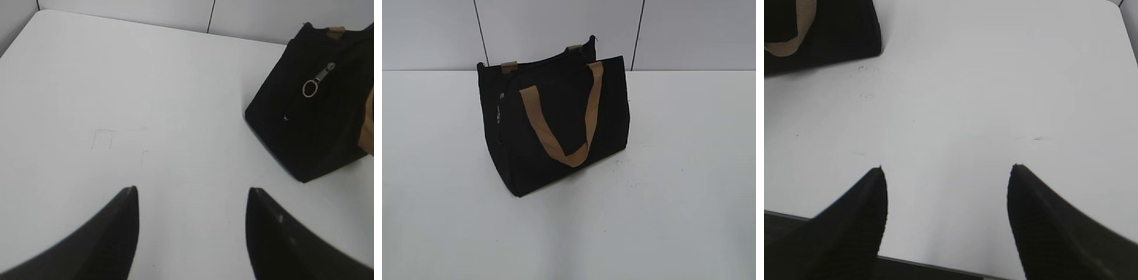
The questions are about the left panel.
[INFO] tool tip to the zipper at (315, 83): 10.7 inches.
